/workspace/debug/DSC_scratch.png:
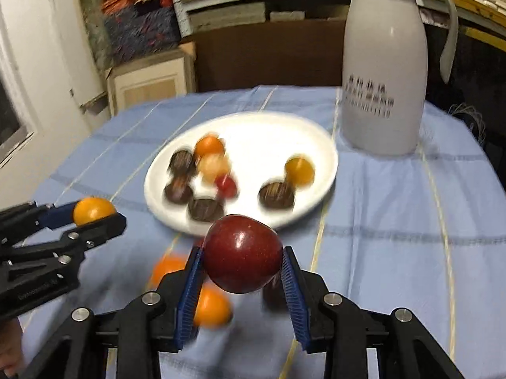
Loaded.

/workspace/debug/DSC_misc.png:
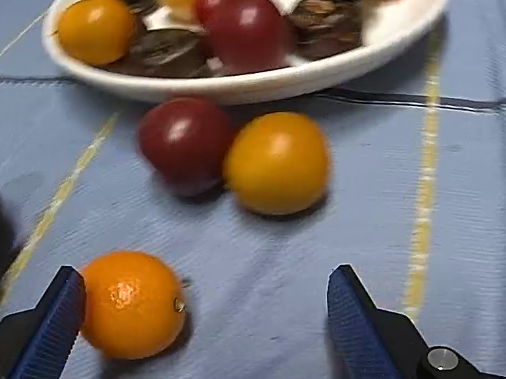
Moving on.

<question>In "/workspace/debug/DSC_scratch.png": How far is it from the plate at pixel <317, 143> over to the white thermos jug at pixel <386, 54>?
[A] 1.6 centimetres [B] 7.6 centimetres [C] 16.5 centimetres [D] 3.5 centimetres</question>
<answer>C</answer>
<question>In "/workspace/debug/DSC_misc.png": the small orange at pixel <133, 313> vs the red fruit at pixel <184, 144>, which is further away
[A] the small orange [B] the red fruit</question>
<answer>B</answer>
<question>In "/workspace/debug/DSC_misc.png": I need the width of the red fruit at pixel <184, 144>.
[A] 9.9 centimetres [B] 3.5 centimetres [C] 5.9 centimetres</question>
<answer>B</answer>
